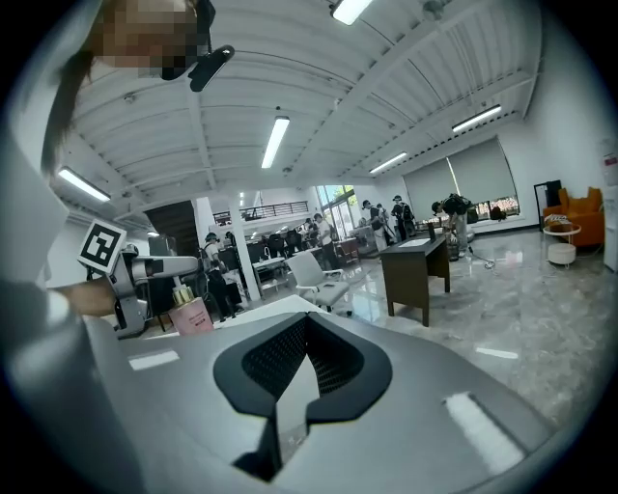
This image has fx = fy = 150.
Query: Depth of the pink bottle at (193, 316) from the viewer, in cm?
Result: 19.8cm
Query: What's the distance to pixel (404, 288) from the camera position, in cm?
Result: 120.9cm
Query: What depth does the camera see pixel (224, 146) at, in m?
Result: 1.943m
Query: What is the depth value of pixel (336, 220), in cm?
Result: 504.2cm
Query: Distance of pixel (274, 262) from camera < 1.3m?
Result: Nope
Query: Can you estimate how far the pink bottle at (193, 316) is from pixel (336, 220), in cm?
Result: 505.6cm
